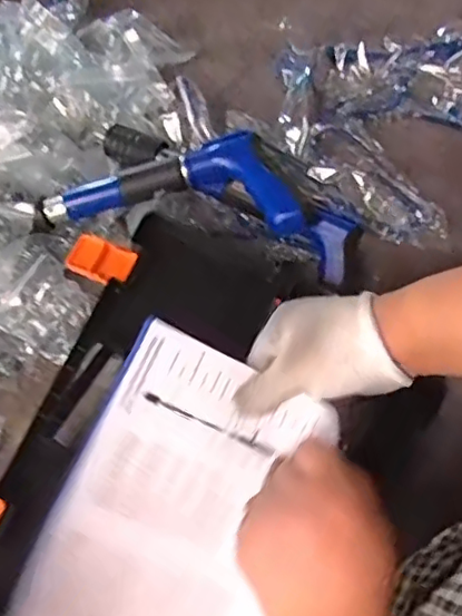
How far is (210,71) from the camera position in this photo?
774 mm

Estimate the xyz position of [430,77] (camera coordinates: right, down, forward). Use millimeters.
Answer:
(212, -245, 696)

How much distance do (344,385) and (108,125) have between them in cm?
43.5

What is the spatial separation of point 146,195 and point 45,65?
25.3cm

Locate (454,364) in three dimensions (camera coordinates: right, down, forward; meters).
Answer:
(0.132, 0.034, 0.382)

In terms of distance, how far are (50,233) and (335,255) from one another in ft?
0.928

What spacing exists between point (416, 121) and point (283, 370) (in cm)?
44.4

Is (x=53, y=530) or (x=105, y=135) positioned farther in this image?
(x=105, y=135)

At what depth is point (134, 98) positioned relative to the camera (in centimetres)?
72.3

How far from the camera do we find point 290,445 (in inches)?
16.86

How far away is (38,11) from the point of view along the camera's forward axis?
0.716 metres

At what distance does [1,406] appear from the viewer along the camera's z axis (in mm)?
603

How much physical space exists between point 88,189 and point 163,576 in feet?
1.247

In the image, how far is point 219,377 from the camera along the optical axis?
428 mm

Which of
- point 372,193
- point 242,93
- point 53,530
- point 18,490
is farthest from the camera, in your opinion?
point 242,93

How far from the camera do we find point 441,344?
372 millimetres

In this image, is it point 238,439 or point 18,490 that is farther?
point 18,490

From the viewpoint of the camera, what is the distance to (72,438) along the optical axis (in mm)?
599

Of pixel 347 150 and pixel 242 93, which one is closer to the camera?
pixel 347 150

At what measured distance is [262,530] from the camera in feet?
1.113

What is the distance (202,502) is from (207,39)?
2.147 ft

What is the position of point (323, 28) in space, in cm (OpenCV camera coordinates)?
(11.1, -33.6, 78.8)

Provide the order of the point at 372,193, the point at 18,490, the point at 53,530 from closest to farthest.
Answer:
1. the point at 53,530
2. the point at 18,490
3. the point at 372,193
